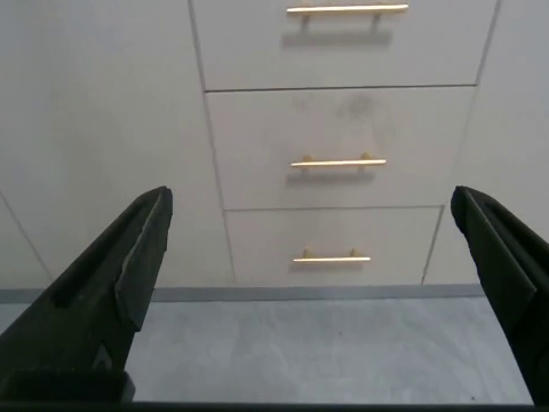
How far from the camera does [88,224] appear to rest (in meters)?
0.753

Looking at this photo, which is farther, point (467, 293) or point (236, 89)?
point (467, 293)

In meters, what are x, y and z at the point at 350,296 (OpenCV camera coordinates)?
(0.176, 0.211, 0.860)

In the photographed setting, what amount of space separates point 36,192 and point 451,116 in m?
0.751

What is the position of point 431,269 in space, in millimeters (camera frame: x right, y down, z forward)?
(357, 144, 835)

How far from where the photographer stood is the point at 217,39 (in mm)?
528

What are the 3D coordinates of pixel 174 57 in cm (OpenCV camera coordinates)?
(-14.5, -21.6, 54.5)

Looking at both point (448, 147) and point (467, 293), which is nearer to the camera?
point (448, 147)

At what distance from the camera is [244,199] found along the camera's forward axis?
70.6 centimetres

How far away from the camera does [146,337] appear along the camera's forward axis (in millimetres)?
816

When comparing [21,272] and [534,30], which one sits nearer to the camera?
[534,30]

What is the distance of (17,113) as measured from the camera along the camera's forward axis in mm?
604

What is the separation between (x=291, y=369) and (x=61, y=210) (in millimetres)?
548

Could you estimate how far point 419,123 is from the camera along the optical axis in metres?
0.603

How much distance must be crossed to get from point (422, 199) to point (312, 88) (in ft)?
1.017

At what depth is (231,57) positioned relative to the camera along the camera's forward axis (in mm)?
543

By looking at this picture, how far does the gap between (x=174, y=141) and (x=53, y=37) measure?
21.8cm

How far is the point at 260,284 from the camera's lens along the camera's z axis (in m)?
0.847

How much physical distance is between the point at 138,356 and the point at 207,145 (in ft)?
1.552

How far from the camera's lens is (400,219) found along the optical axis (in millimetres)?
734

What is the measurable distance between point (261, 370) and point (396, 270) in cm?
36.4
